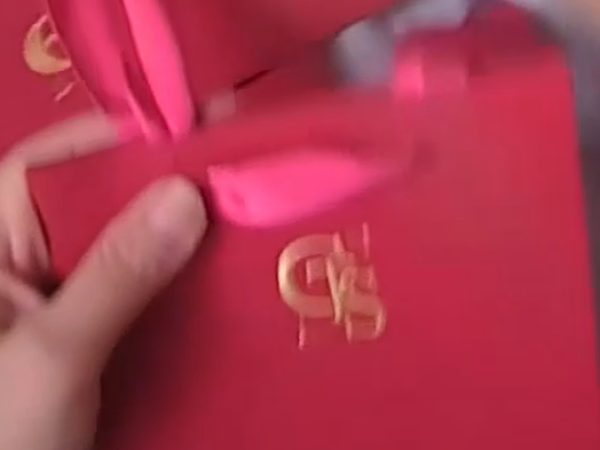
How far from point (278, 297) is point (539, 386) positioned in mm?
78

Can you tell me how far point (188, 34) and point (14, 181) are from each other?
0.282 ft

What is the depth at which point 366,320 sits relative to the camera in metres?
0.249

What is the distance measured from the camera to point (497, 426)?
25.8 centimetres

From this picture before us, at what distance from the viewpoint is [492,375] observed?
253mm

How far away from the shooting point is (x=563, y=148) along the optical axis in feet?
0.728

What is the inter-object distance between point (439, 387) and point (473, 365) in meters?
0.012

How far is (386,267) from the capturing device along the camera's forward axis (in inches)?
9.55

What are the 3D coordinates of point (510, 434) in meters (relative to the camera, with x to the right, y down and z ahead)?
(0.061, 0.061, 0.258)

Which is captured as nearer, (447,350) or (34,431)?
(34,431)

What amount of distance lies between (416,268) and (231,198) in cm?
5.3

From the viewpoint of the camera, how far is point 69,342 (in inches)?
8.57

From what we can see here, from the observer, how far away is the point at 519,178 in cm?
22.6

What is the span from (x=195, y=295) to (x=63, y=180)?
0.151 ft

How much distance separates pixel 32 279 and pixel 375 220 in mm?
91

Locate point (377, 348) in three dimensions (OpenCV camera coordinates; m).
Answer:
(0.022, 0.035, 0.252)

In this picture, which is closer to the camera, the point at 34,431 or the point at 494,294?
the point at 34,431

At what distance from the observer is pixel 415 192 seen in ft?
0.756

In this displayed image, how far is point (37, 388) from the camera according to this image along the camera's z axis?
0.216 metres

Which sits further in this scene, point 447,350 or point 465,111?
point 447,350

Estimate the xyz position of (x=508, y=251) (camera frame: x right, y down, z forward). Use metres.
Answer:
(0.055, 0.007, 0.235)
